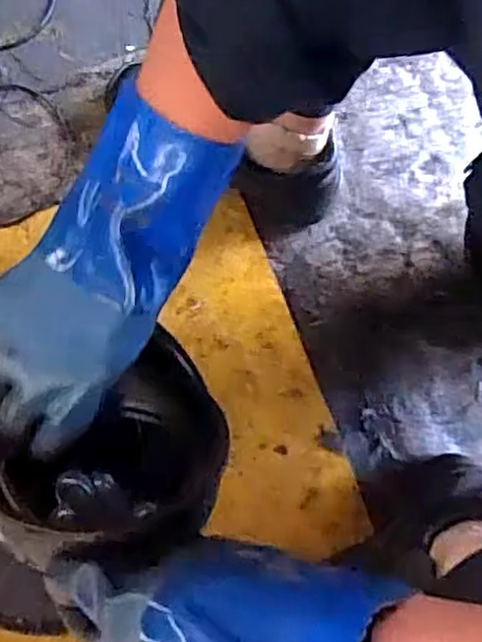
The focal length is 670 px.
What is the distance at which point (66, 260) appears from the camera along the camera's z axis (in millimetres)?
388

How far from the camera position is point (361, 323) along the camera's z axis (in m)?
0.701

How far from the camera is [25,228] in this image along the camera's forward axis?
0.664m

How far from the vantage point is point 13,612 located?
20.34 inches

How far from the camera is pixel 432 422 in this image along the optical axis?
0.690 m

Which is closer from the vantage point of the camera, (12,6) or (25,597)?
(25,597)

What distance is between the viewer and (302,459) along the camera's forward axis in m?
0.664

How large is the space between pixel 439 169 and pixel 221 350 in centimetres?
31.2

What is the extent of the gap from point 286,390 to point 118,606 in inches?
13.43

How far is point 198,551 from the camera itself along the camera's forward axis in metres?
0.382

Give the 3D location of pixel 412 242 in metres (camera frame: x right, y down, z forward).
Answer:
(0.178, -0.088, 0.728)

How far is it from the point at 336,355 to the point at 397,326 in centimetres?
7.0

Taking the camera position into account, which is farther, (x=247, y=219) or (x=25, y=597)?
(x=247, y=219)

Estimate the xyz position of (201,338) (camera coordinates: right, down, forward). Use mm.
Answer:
(-42, 14, 678)

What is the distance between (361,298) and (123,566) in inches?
15.37

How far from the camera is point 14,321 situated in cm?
39.0

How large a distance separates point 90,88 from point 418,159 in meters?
0.372

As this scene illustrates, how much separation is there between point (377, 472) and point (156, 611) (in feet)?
1.159

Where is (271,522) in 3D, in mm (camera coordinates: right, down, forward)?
(23, 175, 648)

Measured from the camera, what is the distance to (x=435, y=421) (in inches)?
27.18
